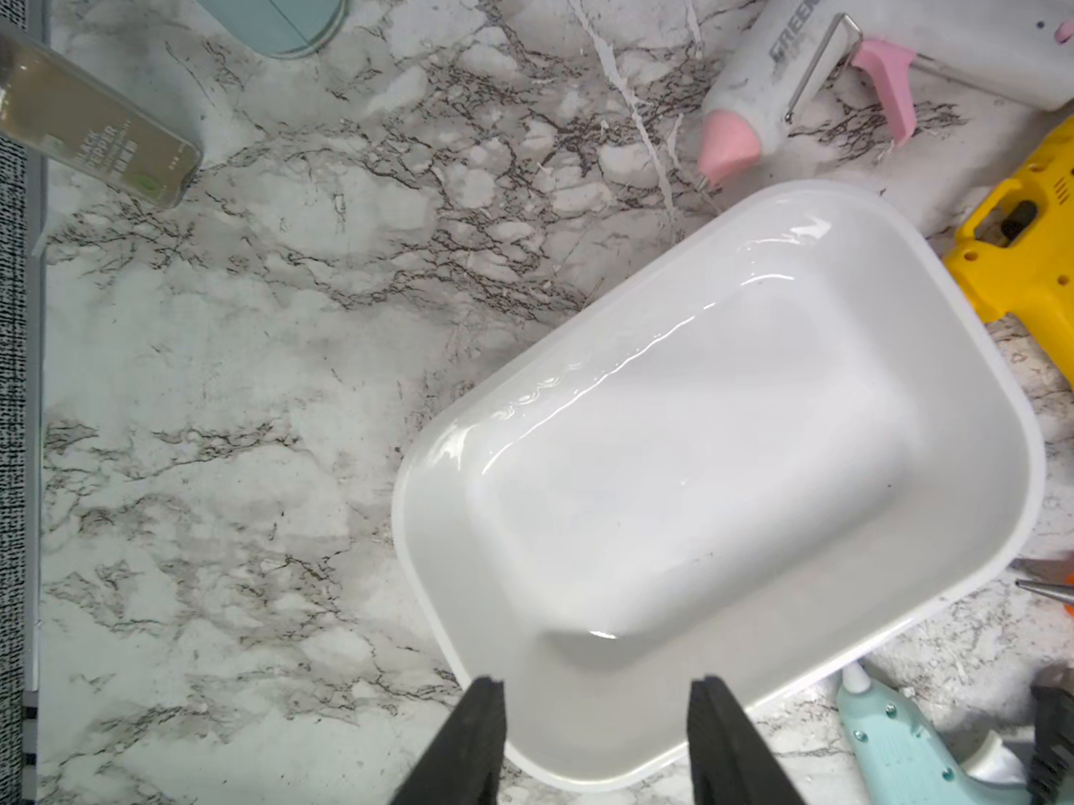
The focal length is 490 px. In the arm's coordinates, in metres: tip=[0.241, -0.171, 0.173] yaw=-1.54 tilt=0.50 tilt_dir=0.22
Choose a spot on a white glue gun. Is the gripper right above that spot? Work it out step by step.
White glue gun: pixel (983, 32)
Going straight down, the gripper lands at: (618, 531)
Error right in the picture ≈ 0.164 m
Error up in the picture ≈ 0.214 m
Picture right, in the arm's axes = (cos(yaw), sin(yaw)) = (cos(-1.54), sin(-1.54)) = (0.031, -1.000)
Picture up, in the arm's axes = (-sin(yaw), cos(yaw)) = (1.000, 0.031)
Move = error right × picture right + error up × picture up = 0.164 × (0.031, -1.000) + 0.214 × (1.000, 0.031) = (0.219, -0.157) m
New position = tip + move = (0.241, -0.171) + (0.219, -0.157) = (0.460, -0.328) m
Distance to move = √(0.219² + (-0.157)²) = 0.269 m
Lined up (within 0.02 m)? 0.269 ≥ 0.02, so no
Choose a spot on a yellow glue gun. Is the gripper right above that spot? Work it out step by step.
Yellow glue gun: pixel (1021, 266)
Going straight down, the gripper lands at: (618, 531)
Error right in the picture ≈ 0.172 m
Error up in the picture ≈ 0.114 m
Picture right, in the arm's axes = (cos(yaw), sin(yaw)) = (cos(-1.54), sin(-1.54)) = (0.031, -1.000)
Picture up, in the arm's axes = (-sin(yaw), cos(yaw)) = (1.000, 0.031)
Move = error right × picture right + error up × picture up = 0.172 × (0.031, -1.000) + 0.114 × (1.000, 0.031) = (0.119, -0.168) m
New position = tip + move = (0.241, -0.171) + (0.119, -0.168) = (0.360, -0.339) m
Distance to move = √(0.119² + (-0.168)²) = 0.206 m
Lined up (within 0.02 m)? 0.206 ≥ 0.02, so no
